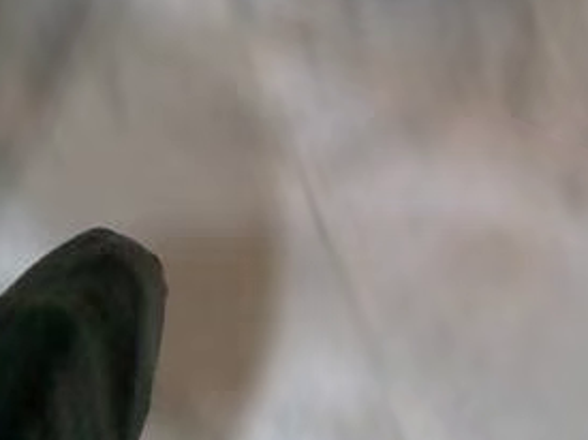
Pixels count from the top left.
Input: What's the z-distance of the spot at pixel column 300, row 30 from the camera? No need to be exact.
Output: Approx. 70 cm.
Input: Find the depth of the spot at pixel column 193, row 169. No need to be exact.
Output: Approx. 68 cm.
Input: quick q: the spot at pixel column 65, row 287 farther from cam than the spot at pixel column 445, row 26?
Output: No.
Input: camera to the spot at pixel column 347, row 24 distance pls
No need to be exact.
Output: Approx. 70 cm.
